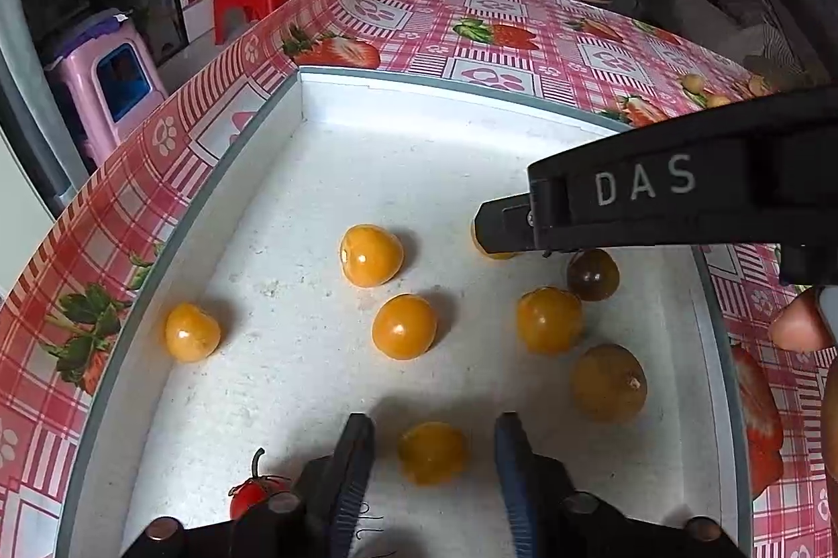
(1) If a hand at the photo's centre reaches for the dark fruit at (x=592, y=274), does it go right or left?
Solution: Right.
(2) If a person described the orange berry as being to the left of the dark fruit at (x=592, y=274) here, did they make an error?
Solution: No.
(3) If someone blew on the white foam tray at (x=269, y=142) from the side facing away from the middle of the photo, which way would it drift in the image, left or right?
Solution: Right.
